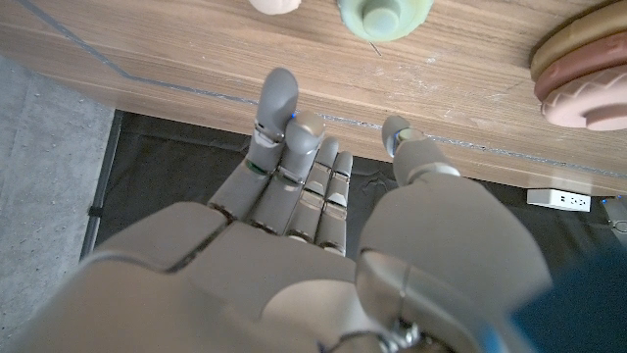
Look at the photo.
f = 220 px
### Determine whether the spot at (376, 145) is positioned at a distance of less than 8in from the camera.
No.

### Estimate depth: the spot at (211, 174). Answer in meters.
0.618m.

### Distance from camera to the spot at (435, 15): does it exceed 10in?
No.

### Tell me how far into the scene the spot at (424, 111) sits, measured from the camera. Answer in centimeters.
32.1cm.

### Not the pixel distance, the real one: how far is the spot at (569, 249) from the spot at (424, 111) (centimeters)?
82.2cm.

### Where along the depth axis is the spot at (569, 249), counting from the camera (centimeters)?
71.0cm.

